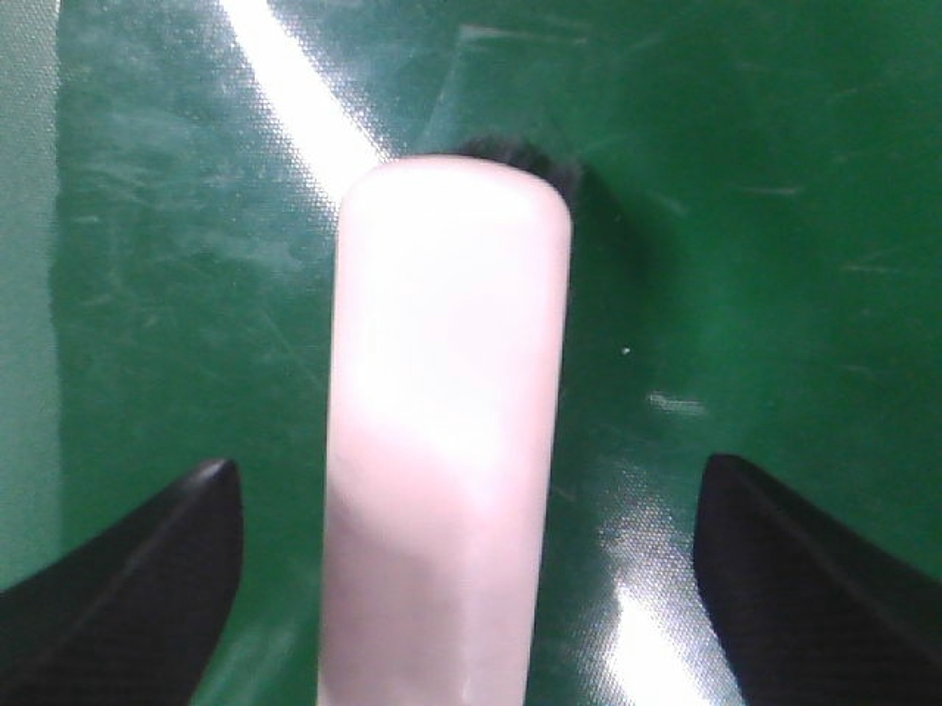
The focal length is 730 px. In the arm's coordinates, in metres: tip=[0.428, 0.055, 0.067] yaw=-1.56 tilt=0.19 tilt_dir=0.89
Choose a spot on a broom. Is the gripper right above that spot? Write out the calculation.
Broom: at (449, 440)
Spot straight below the gripper: (469, 511)
Gap right in the picture ≈ -0.003 m
Gap up in the picture ≈ 0.012 m
Picture right, in the arm's axes = (cos(yaw), sin(yaw)) = (cos(-1.56), sin(-1.56)) = (0.011, -1.000)
Picture up, in the arm's axes = (-sin(yaw), cos(yaw)) = (1.000, 0.011)
Move = gap right × picture right + gap up × picture up = -0.003 × (0.011, -1.000) + 0.012 × (1.000, 0.011) = (0.012, 0.003) m
New position = tip + move = (0.428, 0.055) + (0.012, 0.003) = (0.440, 0.058) m
Distance to move = √(0.012² + 0.003²) = 0.012 m
Lined up (within 0.02 m)? 0.012 < 0.02, so yes
